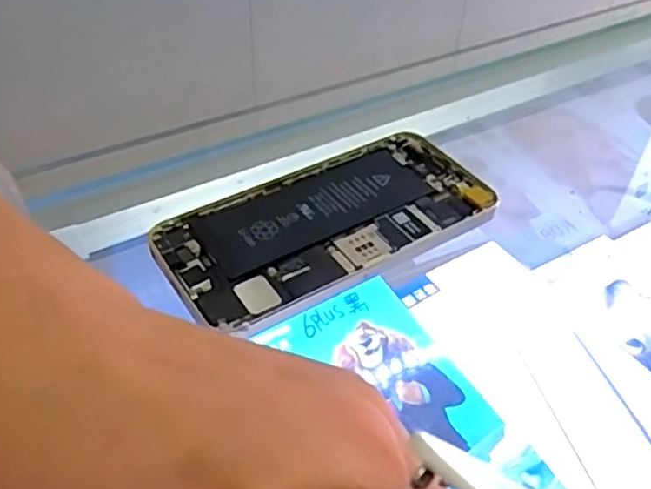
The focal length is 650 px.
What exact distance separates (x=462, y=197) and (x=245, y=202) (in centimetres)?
8.4

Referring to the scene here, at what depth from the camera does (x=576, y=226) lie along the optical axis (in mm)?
558

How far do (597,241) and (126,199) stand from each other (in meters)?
0.424

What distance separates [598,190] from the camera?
2.019ft

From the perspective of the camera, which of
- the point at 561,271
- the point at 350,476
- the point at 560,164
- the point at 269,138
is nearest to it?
the point at 350,476

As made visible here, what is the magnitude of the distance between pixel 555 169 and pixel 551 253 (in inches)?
5.38

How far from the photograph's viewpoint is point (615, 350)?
1.513ft

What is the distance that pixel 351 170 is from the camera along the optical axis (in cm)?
26.0

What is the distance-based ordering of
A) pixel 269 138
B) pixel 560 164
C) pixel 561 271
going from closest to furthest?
1. pixel 269 138
2. pixel 561 271
3. pixel 560 164

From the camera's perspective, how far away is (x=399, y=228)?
237mm

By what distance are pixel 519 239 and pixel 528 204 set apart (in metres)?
0.053

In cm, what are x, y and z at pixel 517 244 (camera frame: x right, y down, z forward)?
(15.5, 0.0, 52.2)

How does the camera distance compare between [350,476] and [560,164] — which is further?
[560,164]

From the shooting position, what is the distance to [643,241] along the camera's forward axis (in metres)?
0.558

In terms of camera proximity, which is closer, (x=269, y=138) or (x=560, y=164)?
(x=269, y=138)

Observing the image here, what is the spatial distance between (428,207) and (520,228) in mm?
311

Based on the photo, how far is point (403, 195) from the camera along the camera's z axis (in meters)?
0.251

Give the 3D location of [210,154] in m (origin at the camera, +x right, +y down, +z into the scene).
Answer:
(-0.049, -0.039, 0.274)

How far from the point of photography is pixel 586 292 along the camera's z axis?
1.642 feet

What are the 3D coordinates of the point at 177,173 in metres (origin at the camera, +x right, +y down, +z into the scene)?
(-0.061, -0.029, 0.266)

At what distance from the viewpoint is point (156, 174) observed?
0.871 feet
